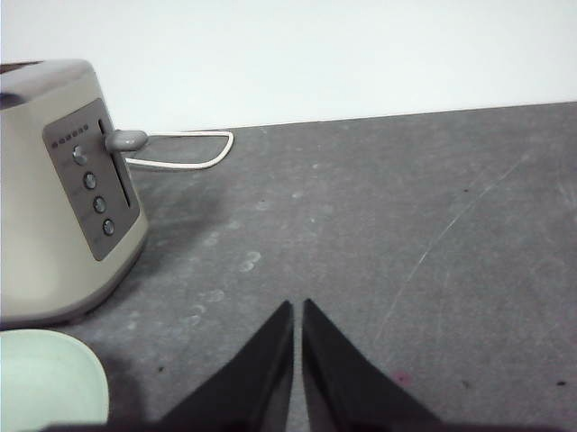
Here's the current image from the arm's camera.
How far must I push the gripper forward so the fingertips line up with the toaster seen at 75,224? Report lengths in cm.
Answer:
In the gripper's forward direction, the gap from the tips to the toaster seen at 75,224 measures 17.6 cm.
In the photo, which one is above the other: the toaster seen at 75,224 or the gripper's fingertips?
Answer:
In the photo, the toaster seen at 75,224 is above the gripper's fingertips.
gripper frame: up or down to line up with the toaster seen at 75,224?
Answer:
To aim directly at the toaster seen at 75,224, the end effector must shift, in its own frame, down.
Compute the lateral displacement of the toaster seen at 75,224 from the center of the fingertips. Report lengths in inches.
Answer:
Laterally, the toaster seen at 75,224 lies away from the gripper tips by 6.5 in to the left.
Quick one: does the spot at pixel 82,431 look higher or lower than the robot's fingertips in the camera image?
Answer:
The spot at pixel 82,431 is lower in the camera image.
